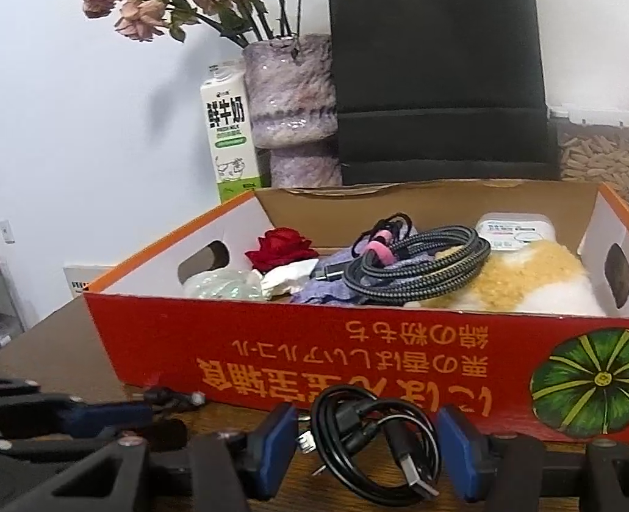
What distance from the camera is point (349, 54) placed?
20.33 inches

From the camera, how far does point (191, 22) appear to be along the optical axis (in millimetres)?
552

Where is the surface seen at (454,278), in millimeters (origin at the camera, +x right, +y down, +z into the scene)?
(73, 11, 231)

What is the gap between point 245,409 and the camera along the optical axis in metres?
0.239

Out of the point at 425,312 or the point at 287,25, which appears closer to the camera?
the point at 425,312

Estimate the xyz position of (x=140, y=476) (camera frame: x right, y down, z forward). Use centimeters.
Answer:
(-3.3, 3.9, 7.2)

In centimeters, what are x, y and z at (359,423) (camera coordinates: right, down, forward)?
(1.3, 5.2, 13.5)

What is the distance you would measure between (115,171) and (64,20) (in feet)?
1.391

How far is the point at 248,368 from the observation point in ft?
0.730

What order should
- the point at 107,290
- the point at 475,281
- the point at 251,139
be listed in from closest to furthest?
1. the point at 475,281
2. the point at 107,290
3. the point at 251,139

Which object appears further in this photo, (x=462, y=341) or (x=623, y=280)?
(x=623, y=280)

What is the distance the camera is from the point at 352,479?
0.124 meters

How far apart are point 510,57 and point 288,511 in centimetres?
46.6

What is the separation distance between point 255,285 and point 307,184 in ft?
1.127

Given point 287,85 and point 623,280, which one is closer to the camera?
point 623,280

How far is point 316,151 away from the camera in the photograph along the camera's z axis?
1.969 feet

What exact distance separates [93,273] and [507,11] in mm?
1132

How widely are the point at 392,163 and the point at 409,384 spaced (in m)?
0.390

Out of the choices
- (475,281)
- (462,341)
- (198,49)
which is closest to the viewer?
(462,341)

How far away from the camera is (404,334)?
0.178 meters

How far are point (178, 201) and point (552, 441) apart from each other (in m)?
0.843

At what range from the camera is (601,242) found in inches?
11.24

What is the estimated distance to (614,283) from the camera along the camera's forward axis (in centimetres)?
23.8
